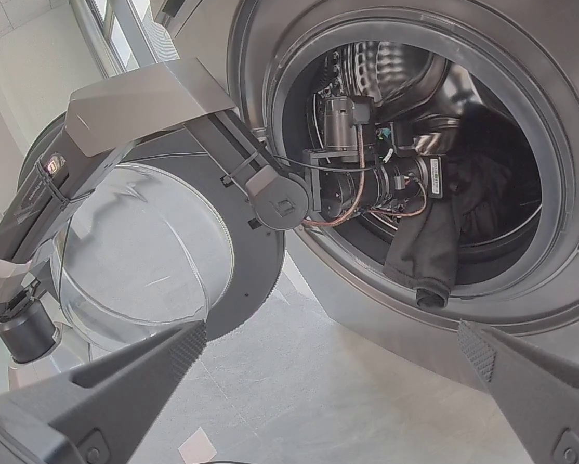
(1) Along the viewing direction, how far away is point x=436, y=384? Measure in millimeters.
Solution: 474
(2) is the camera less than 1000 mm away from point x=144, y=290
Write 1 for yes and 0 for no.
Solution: 1
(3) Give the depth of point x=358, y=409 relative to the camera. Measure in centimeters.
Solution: 52
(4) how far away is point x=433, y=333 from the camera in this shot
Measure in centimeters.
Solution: 37
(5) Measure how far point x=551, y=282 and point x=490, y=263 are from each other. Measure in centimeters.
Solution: 8
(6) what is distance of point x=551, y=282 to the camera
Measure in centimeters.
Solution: 17
